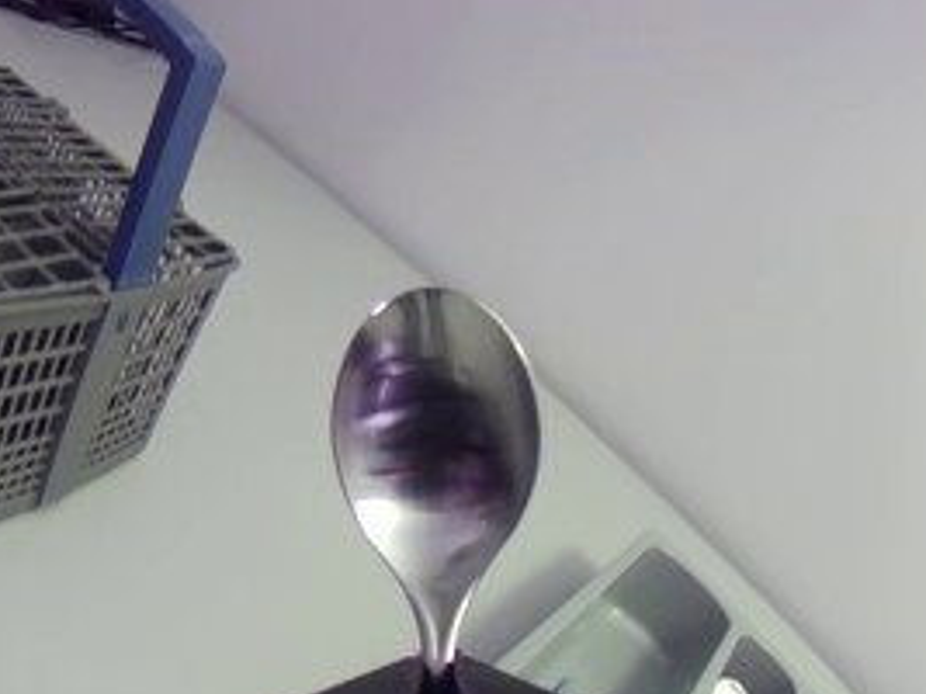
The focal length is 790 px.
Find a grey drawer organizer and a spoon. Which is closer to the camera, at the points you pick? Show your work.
Grey drawer organizer: at (643, 640), depth: about 50.6 cm
Spoon: at (435, 414), depth: about 10.2 cm
Compare the depths: 10.2 < 50.6
Answer: spoon
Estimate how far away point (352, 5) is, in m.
0.815
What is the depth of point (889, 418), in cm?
61.9
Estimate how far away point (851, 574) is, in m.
0.660
